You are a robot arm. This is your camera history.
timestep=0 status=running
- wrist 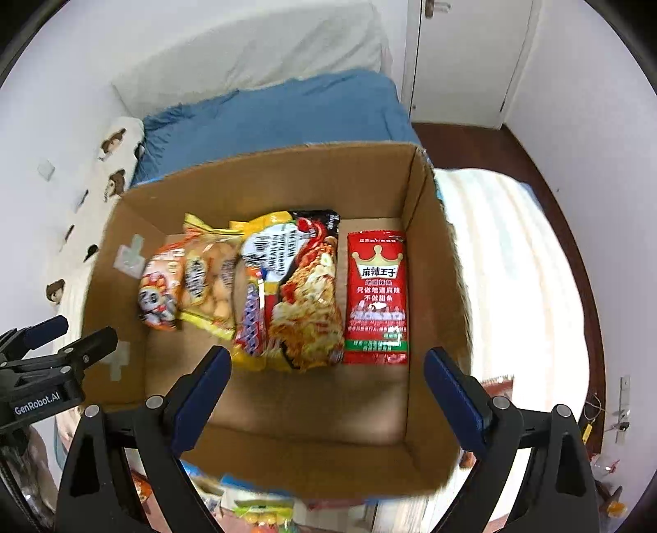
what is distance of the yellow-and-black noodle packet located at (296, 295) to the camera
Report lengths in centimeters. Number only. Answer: 24.3
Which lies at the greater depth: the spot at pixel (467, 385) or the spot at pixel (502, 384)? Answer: spot at pixel (502, 384)
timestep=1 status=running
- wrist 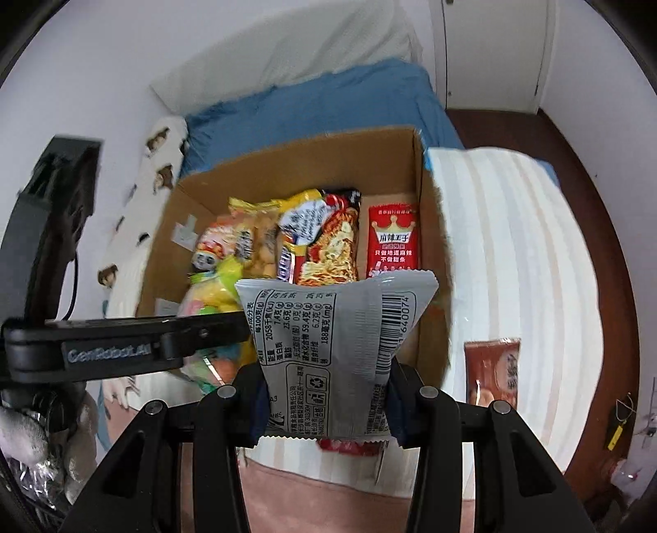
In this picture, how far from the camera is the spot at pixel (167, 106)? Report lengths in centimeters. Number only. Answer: 114.3
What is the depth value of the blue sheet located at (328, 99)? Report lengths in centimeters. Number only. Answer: 90.6
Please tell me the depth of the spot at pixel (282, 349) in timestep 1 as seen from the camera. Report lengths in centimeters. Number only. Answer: 9.1
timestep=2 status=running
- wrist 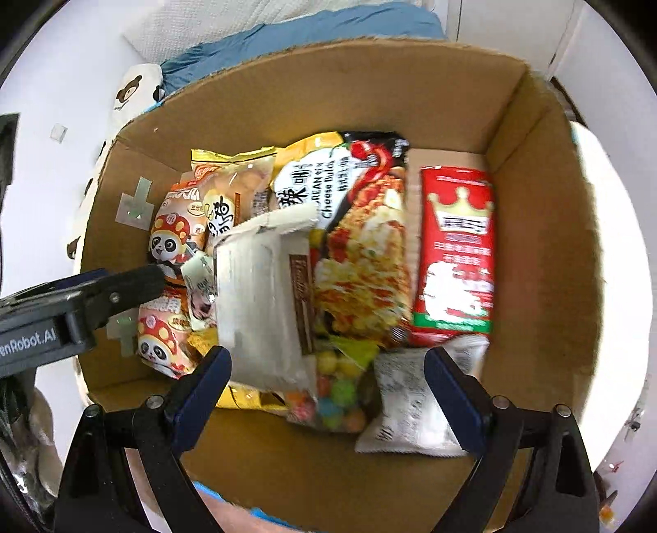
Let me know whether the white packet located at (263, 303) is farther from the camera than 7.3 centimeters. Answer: Yep
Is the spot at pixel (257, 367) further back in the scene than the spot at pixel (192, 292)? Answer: Nope
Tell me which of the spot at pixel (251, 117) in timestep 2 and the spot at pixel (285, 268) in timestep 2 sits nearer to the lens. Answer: spot at pixel (285, 268) in timestep 2
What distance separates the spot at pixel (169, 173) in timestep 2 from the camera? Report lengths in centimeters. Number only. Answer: 24.1
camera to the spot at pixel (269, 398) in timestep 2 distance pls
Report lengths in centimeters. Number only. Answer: 19.1
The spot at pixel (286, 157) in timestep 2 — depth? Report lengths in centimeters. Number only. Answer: 20.2
